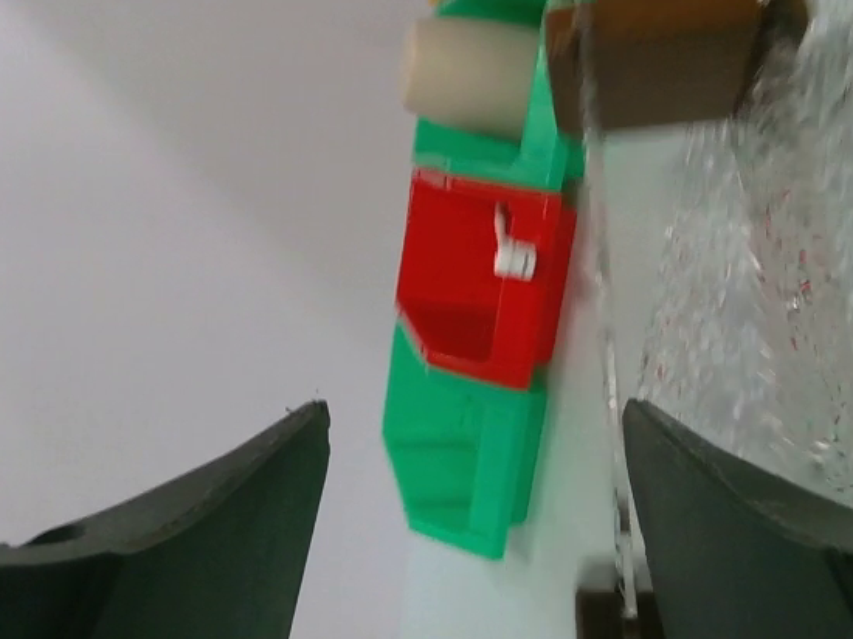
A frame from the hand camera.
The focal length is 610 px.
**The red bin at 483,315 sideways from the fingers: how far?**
0.3 centimetres right

